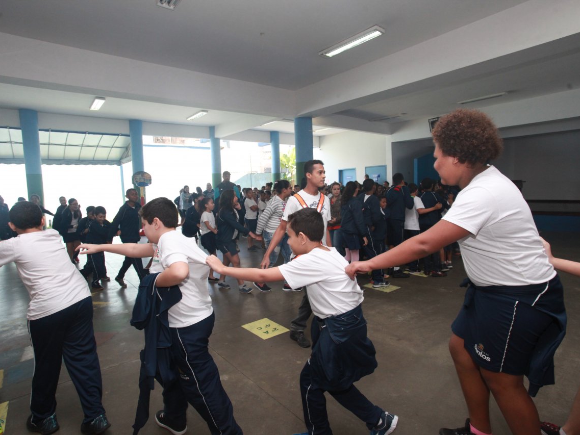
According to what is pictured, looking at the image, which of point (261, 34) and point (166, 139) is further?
point (166, 139)

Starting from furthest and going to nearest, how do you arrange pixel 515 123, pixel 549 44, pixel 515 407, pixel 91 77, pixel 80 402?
pixel 515 123 > pixel 91 77 > pixel 549 44 > pixel 80 402 > pixel 515 407

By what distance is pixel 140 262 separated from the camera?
5.19m

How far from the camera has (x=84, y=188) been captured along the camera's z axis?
1664 centimetres

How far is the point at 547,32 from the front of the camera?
499 cm

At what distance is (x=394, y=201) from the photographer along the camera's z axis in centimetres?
599

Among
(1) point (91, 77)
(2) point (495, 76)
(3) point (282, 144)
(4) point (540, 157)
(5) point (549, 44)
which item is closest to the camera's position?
(5) point (549, 44)

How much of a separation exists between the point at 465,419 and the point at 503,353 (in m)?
0.97

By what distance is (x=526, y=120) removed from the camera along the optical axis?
11.4 m

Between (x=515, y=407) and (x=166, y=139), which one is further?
(x=166, y=139)

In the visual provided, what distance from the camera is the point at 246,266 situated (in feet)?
24.5

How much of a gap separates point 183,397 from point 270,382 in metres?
0.86

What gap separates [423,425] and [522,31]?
602 centimetres

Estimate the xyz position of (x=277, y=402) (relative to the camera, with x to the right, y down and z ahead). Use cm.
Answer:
(-10, 144, 258)

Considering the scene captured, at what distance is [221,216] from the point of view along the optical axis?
5.50 meters

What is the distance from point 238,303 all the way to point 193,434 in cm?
264

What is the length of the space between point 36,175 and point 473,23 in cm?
1323

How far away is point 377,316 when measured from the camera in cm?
422

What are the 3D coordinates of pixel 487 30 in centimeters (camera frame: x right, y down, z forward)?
(342, -323, 567)

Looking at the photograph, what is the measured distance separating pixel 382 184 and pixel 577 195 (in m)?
7.64

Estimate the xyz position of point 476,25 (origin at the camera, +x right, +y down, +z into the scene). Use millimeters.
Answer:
(3300, -3398, 5812)

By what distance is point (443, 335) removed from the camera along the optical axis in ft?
11.8

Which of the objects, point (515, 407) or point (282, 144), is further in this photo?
point (282, 144)
